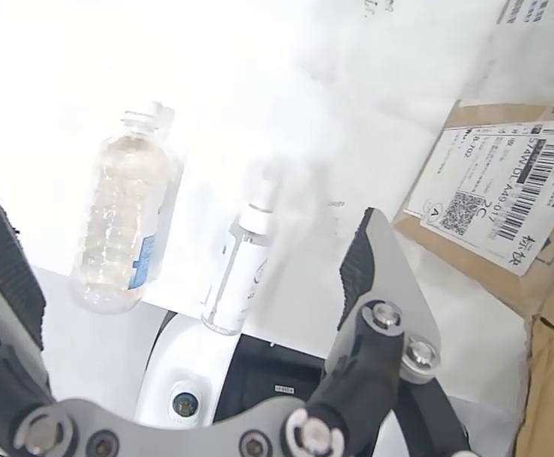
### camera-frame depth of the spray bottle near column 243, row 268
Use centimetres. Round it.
31 centimetres

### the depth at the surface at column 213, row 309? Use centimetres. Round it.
32 centimetres

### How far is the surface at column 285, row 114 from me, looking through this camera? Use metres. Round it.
0.31 metres

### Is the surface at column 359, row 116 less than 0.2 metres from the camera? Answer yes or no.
no

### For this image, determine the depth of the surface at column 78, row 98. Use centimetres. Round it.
29 centimetres

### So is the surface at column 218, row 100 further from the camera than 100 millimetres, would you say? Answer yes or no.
yes

